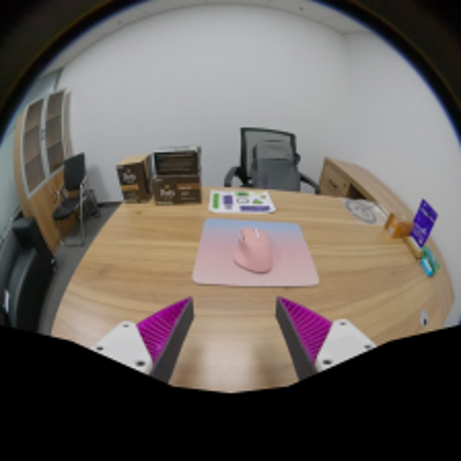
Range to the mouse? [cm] 35.6 cm
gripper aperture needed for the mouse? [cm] 7.8 cm
